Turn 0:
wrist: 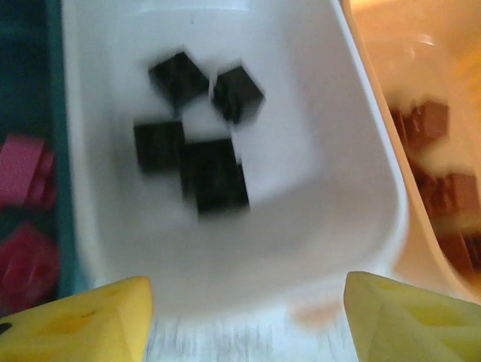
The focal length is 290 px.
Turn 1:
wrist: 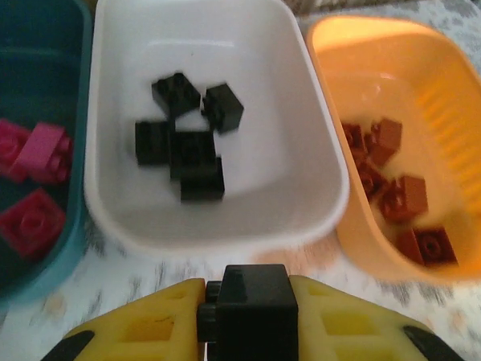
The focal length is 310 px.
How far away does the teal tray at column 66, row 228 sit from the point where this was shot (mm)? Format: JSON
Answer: {"estimate_mm": 160}
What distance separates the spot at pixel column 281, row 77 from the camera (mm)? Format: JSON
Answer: {"estimate_mm": 290}
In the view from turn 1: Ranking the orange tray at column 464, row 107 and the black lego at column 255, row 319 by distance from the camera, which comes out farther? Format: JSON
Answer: {"estimate": "orange tray"}
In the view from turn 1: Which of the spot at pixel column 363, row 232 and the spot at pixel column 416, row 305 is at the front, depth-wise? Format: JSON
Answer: {"estimate": "spot at pixel column 363, row 232"}
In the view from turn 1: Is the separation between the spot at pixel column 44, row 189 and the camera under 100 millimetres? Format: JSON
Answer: {"estimate": false}
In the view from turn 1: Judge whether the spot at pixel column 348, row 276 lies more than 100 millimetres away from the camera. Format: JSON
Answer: {"estimate": true}
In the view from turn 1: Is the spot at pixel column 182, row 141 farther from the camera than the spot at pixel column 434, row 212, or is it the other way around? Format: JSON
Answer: {"estimate": "spot at pixel column 434, row 212"}
